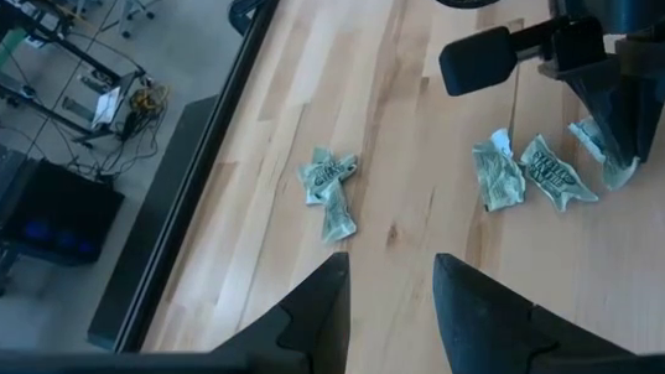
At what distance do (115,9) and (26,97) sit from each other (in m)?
1.294

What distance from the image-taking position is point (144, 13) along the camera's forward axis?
378.0 centimetres

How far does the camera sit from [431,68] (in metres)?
0.366

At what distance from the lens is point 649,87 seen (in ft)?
0.674

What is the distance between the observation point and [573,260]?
0.228m

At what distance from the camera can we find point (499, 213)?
0.877 feet

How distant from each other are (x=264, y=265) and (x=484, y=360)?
12.72 inches

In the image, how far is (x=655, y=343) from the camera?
0.620ft

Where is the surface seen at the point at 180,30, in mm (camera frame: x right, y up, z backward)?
(-1201, 1240, -3284)

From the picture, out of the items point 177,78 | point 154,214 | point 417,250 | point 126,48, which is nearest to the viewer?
point 417,250

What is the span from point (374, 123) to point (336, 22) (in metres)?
0.183

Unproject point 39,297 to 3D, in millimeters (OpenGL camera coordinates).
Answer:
(-1822, -692, -2565)

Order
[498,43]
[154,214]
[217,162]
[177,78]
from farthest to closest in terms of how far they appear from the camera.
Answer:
1. [177,78]
2. [154,214]
3. [217,162]
4. [498,43]

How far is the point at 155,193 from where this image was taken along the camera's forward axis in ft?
7.611

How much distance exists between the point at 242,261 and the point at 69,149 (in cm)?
329.1

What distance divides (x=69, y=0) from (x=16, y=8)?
1.297m

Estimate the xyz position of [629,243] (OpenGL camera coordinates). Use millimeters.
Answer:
(169, -32, -215)

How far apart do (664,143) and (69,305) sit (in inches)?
108.75

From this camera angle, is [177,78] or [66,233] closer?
[66,233]

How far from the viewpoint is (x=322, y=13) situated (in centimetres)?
51.9

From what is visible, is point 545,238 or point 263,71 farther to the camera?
point 263,71

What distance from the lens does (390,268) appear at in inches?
11.75

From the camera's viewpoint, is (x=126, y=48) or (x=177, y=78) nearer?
(x=177, y=78)
